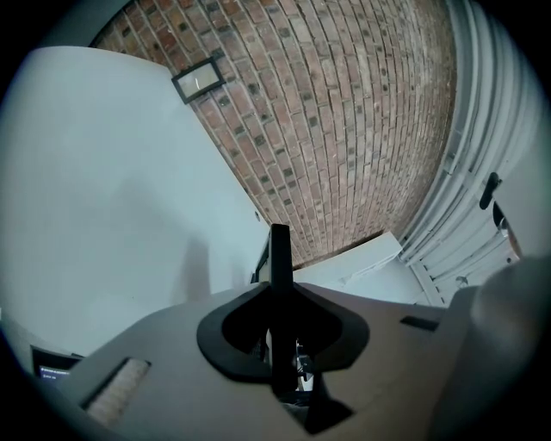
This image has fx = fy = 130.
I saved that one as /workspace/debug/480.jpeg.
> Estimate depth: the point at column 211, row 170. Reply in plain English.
Looks like 36.1 cm.
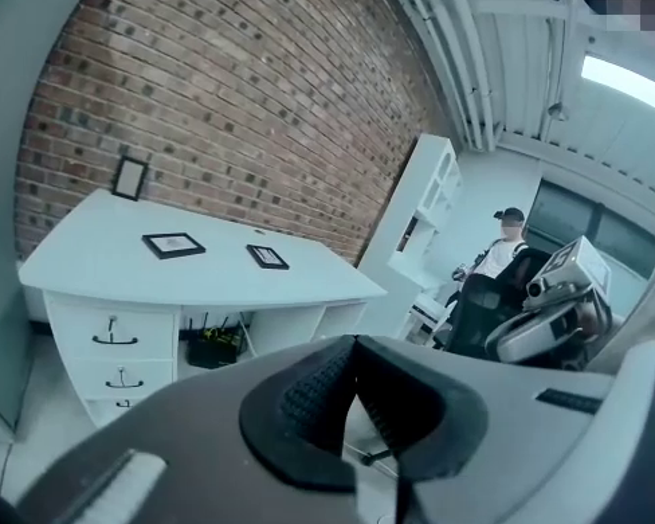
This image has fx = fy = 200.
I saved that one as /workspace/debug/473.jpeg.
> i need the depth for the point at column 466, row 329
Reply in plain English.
It's roughly 65.4 cm from the lens.
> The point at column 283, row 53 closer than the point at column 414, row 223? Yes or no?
yes
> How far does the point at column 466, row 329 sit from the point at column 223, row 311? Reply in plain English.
Around 80.8 cm, point to point.
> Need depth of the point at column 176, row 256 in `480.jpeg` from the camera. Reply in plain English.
Somewhere near 16.2 cm.
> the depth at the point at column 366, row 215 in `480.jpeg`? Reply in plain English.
Roughly 103.0 cm from the viewpoint.
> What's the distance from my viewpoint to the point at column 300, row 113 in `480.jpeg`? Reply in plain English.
Somewhere near 42.4 cm.
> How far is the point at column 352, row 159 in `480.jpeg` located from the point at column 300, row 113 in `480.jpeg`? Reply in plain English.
Around 37.9 cm, point to point.
